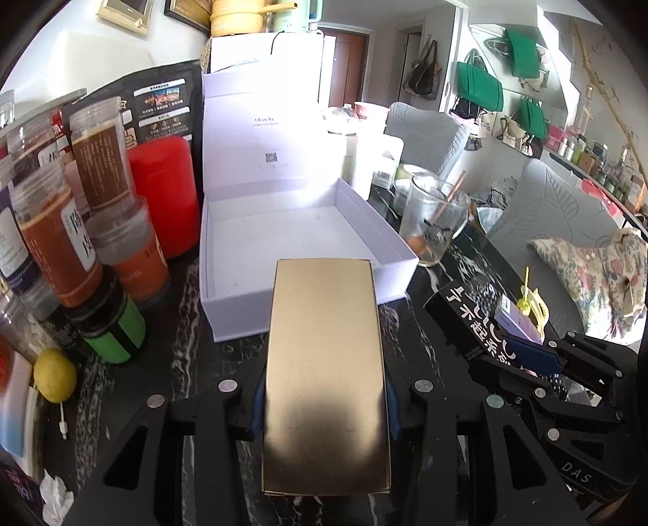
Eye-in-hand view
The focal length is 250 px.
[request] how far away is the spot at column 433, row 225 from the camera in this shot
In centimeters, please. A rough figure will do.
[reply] 28 centimeters
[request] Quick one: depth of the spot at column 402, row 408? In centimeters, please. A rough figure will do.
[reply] 7 centimeters
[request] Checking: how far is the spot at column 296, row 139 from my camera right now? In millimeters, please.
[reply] 381 millimeters
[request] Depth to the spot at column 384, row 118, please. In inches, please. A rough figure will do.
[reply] 19 inches
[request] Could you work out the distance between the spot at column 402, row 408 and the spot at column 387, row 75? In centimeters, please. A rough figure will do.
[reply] 350 centimeters
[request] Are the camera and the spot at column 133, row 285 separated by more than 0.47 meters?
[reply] no
